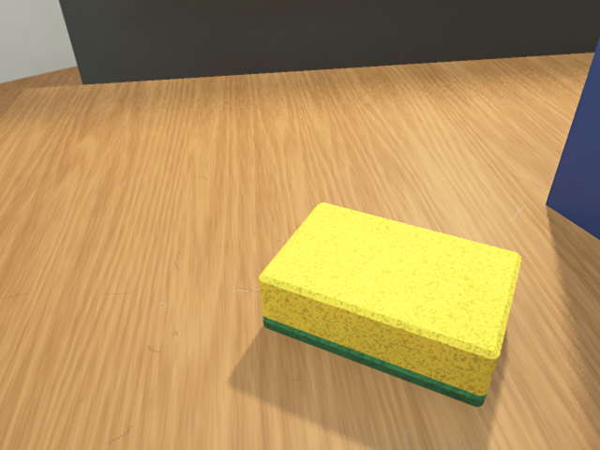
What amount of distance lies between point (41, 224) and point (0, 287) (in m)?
0.051

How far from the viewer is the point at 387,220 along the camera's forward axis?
0.761 ft

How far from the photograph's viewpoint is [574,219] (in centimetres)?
27.7

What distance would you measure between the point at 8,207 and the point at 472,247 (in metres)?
0.261

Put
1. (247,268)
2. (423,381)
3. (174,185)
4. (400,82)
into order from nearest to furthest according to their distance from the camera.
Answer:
(423,381) → (247,268) → (174,185) → (400,82)

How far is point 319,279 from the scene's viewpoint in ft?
0.660

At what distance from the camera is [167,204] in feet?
0.986

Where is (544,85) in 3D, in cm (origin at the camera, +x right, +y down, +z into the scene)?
(20.9, -11.9, 43.4)

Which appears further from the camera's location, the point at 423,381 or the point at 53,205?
the point at 53,205

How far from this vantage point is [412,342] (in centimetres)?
18.4

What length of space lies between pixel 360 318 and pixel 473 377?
0.044m

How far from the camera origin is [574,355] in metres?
0.207

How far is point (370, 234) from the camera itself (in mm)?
224

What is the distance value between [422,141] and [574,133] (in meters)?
0.111

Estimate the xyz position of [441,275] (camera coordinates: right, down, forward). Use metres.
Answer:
(0.056, 0.020, 0.202)

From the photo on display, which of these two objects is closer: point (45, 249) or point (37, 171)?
point (45, 249)

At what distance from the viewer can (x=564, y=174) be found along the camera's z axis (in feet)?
0.902
